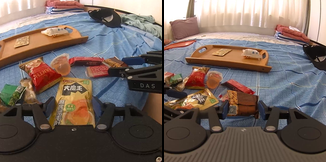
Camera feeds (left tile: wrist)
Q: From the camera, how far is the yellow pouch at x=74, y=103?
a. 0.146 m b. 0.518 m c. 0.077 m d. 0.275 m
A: a
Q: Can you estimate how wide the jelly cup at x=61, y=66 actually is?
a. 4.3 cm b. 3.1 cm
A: a
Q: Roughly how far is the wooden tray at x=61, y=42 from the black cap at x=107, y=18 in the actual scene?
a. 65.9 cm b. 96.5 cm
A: a
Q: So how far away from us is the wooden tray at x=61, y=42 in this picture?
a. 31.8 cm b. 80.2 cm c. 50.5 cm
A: a
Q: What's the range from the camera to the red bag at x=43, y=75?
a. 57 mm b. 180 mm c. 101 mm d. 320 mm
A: b
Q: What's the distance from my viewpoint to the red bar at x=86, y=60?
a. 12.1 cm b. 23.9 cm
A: b
